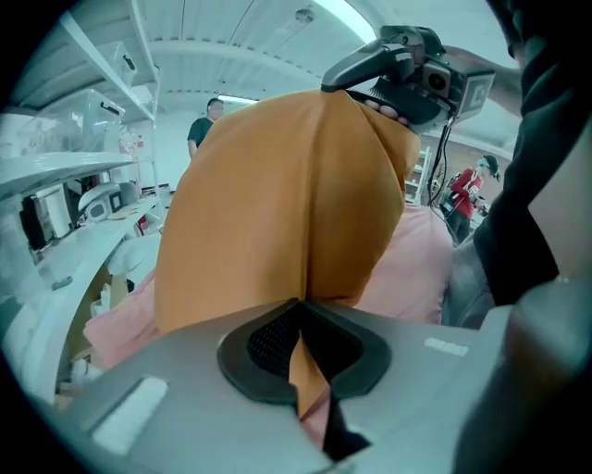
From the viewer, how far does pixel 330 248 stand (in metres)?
0.104

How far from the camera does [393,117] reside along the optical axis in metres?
0.107

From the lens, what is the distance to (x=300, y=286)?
10.5cm
